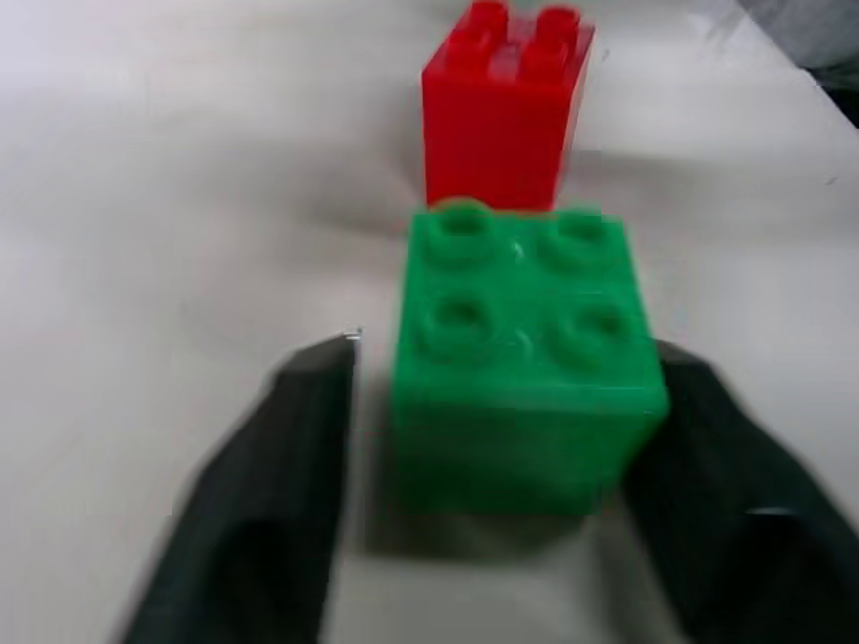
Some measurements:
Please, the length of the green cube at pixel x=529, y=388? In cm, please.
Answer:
4.8 cm
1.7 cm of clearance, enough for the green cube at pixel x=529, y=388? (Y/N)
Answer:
N
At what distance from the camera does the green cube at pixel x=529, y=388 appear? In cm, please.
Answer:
6.7 cm
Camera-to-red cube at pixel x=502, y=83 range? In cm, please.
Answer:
10.6 cm
